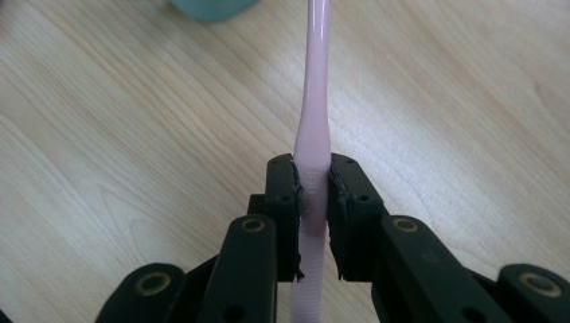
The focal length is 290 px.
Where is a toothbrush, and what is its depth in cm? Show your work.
Position in the image: (311, 152)
Endpoints: (294, 161), (329, 161)
Size in pixels = 329 - 294 = 35 px
Physical size: about 1.1 cm
Depth = focal length * physical size / size in pixels = 290 * 1.1 / 35 = 9.1 cm
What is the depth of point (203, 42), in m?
0.188
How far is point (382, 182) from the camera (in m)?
0.180
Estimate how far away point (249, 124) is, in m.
0.184
